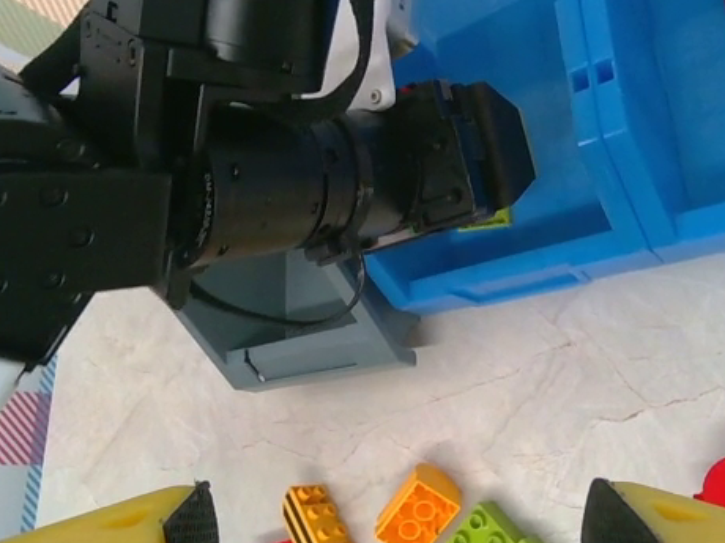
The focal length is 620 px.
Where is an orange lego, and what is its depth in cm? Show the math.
Location: (424, 507)
Endpoints: (397, 495), (444, 530)
Apparent span = √((444 - 397)² + (530 - 495)²) = 59 px
True span ≈ 3.6 cm
Distance = focal length × true span / apparent span = 620 × 3.6 / 59 = 37.8 cm
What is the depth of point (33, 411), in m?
0.76
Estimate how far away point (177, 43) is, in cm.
16.8
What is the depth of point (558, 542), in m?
0.34
